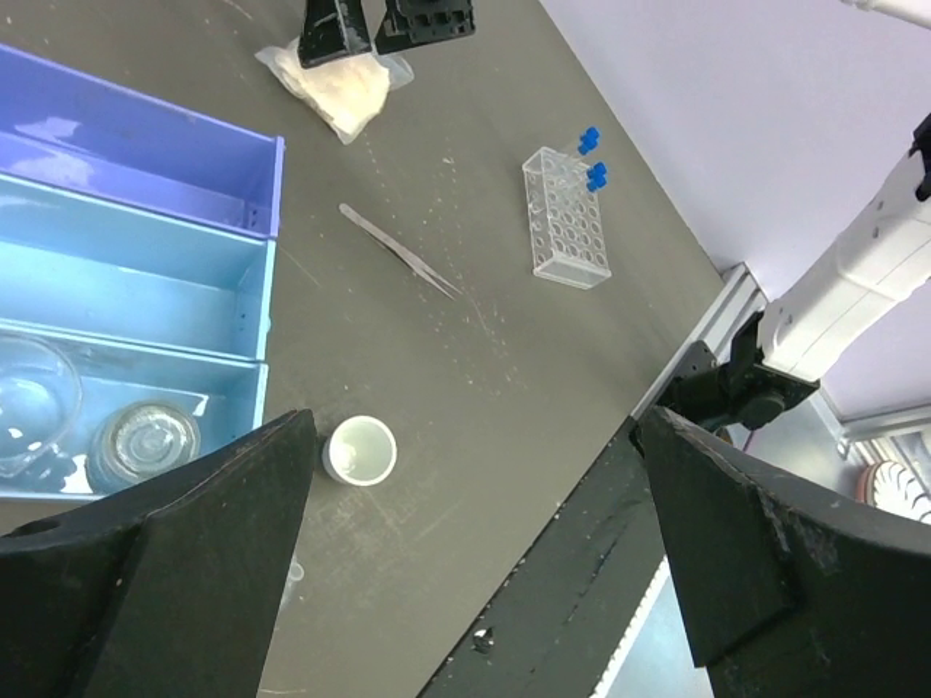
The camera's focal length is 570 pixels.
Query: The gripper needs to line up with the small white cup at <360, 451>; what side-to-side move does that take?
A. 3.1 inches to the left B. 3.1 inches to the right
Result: A
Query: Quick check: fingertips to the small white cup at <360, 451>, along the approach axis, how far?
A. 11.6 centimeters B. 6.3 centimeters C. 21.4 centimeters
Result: A
